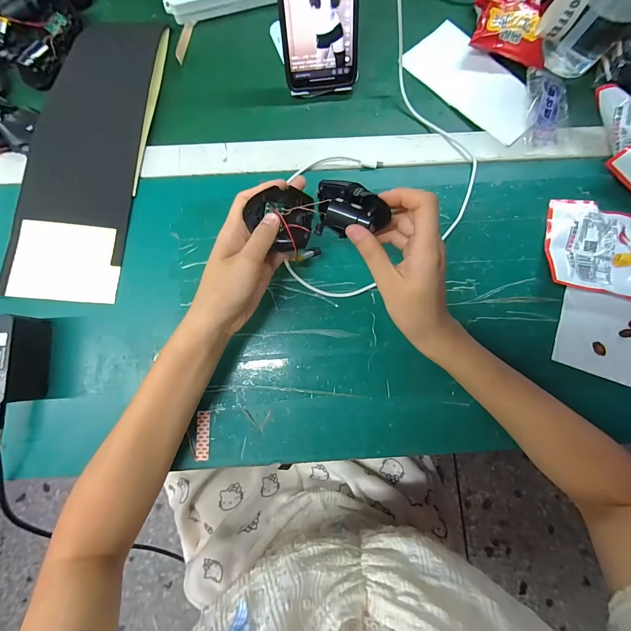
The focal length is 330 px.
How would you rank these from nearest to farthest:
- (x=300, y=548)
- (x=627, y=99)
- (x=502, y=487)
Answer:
(x=300, y=548), (x=627, y=99), (x=502, y=487)

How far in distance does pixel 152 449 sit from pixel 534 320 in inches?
14.77

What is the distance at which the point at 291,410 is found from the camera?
32.5 centimetres

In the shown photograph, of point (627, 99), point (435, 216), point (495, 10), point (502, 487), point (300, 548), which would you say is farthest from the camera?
point (502, 487)

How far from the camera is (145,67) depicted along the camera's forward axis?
0.379 metres

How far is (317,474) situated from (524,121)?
0.521m

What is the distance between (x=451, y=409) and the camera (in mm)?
324

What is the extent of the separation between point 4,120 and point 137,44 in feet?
0.568

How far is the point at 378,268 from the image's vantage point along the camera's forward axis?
0.255m

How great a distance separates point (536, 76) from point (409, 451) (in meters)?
0.443

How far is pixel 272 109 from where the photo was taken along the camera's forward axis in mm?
378

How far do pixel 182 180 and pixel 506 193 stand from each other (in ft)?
1.173

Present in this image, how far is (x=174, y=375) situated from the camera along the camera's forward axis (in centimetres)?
26.4

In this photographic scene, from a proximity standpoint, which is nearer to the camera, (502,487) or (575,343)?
(575,343)

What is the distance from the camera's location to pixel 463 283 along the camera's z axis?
0.339m

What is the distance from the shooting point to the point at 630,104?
1.055ft

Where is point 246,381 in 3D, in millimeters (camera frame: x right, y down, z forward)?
(-68, 64, 329)

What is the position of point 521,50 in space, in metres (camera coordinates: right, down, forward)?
(0.247, -0.319, 0.370)

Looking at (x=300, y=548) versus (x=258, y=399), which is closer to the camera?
(x=300, y=548)

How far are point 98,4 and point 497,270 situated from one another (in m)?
0.583

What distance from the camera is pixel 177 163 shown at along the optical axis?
1.164 feet

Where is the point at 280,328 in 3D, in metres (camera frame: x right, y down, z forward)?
(-0.036, 0.012, 0.335)

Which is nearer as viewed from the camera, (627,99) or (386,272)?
(386,272)
